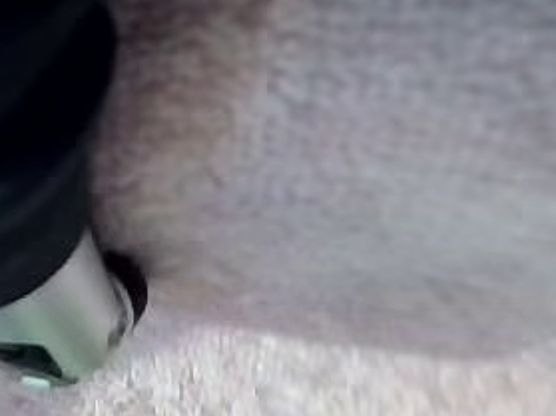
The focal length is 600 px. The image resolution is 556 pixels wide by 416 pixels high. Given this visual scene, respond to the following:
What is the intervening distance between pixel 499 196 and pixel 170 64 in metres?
0.07

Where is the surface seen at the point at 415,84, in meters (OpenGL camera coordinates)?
(0.024, 0.023, -0.124)

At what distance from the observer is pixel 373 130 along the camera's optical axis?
12.5cm

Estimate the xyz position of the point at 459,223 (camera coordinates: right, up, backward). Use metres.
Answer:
(0.036, -0.003, -0.140)

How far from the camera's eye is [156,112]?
11.6 centimetres

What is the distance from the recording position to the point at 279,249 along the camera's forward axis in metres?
0.13

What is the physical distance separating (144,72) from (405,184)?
0.188 feet

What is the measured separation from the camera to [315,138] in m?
0.12

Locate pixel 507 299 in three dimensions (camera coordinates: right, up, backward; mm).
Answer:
(48, -20, -147)

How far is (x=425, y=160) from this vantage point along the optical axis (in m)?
0.13

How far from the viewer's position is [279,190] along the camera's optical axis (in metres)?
0.12

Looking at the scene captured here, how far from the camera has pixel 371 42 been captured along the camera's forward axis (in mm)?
119

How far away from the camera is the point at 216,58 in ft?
0.38

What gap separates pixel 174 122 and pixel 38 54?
0.05 m

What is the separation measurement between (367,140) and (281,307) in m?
0.04

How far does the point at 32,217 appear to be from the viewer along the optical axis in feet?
0.27

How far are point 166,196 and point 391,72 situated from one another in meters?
0.05
